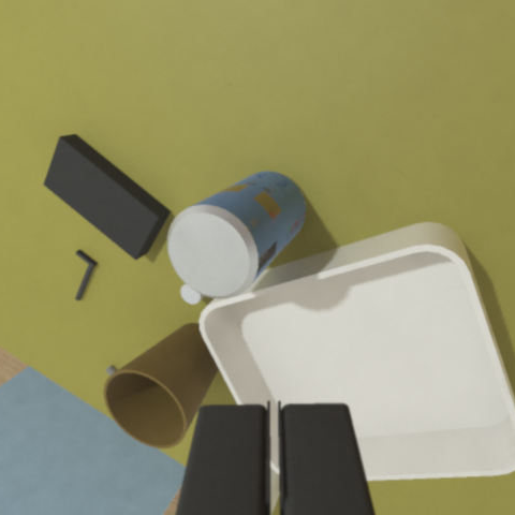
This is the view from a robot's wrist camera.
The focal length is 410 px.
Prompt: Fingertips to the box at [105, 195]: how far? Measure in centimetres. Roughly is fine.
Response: 37

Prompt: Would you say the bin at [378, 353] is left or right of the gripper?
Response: right

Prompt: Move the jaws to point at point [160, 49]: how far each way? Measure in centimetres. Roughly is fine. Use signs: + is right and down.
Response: (-9, -9)

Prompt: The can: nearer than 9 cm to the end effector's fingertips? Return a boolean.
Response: false

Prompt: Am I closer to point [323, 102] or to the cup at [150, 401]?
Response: point [323, 102]

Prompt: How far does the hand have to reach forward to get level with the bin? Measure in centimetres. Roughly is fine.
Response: 26

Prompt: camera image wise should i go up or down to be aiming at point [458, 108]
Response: up

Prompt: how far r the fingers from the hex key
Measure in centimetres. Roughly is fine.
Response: 44

